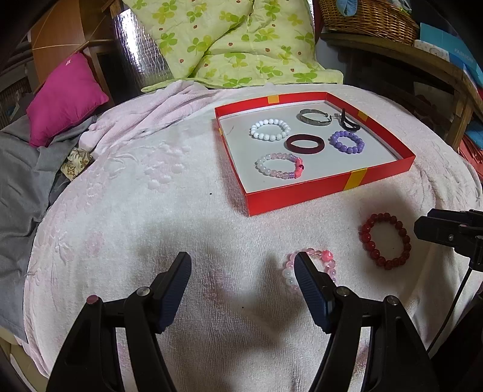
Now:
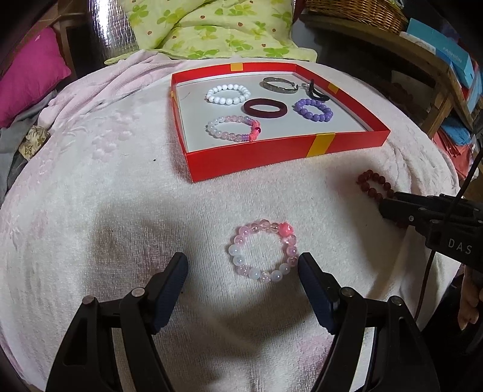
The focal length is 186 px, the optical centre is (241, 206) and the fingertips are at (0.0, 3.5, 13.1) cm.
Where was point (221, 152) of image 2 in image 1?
[274, 191]
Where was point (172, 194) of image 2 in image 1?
[231, 225]
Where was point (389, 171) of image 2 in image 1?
[415, 194]
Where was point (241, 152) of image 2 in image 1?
[290, 191]
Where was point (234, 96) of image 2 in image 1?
[277, 132]
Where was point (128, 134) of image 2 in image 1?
[181, 167]
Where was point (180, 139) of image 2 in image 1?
[238, 178]
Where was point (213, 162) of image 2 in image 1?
[267, 199]
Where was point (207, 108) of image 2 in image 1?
[253, 143]
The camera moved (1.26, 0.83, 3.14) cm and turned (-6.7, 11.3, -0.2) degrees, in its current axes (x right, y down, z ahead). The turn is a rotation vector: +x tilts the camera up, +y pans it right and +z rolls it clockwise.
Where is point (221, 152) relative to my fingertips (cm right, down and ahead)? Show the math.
Match in image 1: (274, 191)
Lens distortion: too large to triangulate
Estimated depth ~ 13.4 cm
Right of the camera ~ -1.5 cm
Down from the camera ~ -4.1 cm
From the fingertips = (right, down, depth) - fingertips = (-1.5, -4.1, 13.4) - (0.0, 3.5, 13.1) = (-1.5, -7.6, 0.3) cm
Would the fingertips close on that exact spot? no
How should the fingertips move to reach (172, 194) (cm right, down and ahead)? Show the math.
Match in image 1: (231, 225)
Lens distortion: too large to triangulate
Estimated depth ~ 15.0 cm
Right of the camera ~ -5.9 cm
Down from the camera ~ -1.0 cm
From the fingertips = (right, down, depth) - fingertips = (-5.9, -1.0, 15.0) - (0.0, 3.5, 13.1) = (-5.9, -4.5, 1.9) cm
Would the fingertips close on that exact spot? no
